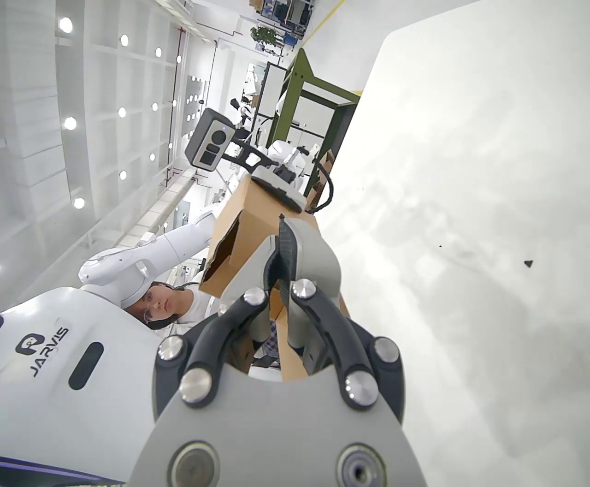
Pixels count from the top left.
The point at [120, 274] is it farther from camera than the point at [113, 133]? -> no
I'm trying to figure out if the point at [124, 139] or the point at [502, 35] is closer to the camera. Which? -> the point at [502, 35]
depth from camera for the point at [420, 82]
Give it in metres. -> 0.370 m
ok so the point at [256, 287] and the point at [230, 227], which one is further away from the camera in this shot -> the point at [230, 227]
